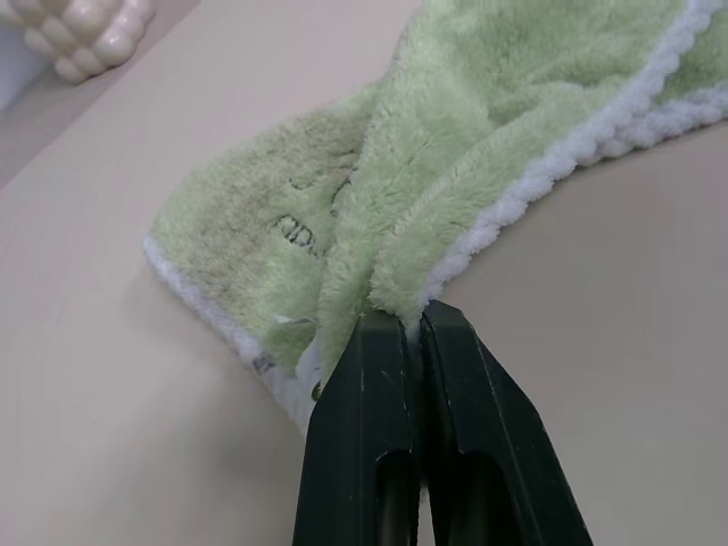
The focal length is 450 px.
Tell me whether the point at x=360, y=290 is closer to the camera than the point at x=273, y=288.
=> yes
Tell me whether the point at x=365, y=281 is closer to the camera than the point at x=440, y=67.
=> yes
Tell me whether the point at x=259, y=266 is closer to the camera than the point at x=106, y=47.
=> yes
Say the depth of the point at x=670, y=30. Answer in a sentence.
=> The camera is 125 mm from the point at x=670, y=30.
